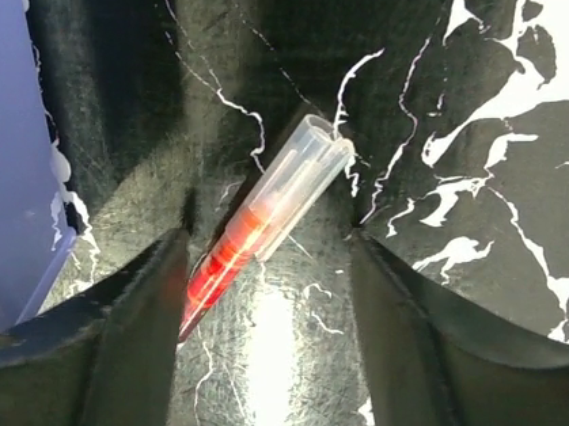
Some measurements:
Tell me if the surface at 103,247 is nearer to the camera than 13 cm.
no
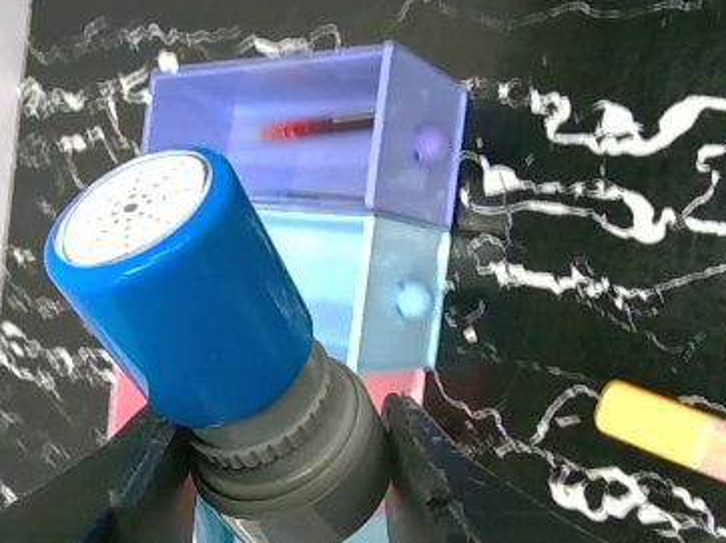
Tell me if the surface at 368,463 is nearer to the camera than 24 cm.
yes
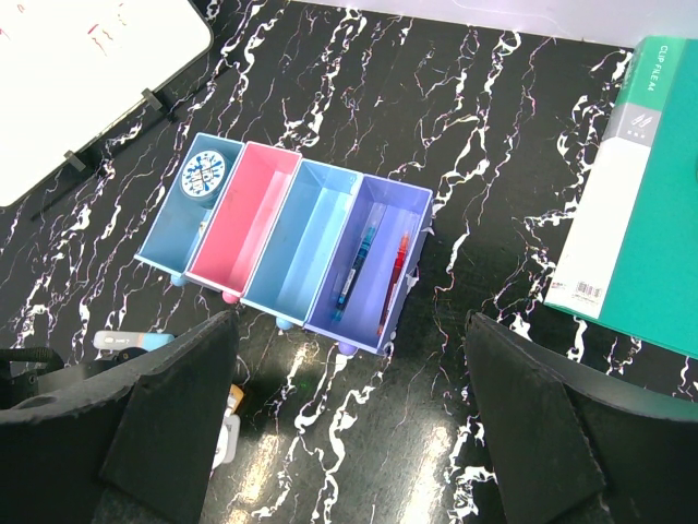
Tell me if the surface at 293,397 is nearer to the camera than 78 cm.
yes
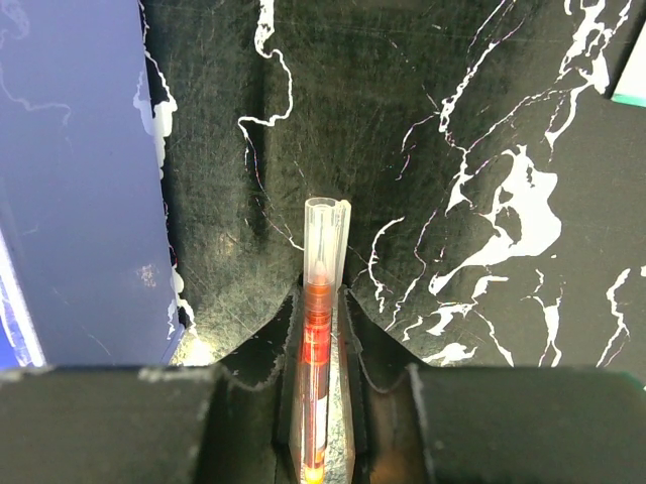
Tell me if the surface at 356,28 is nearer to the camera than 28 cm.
yes
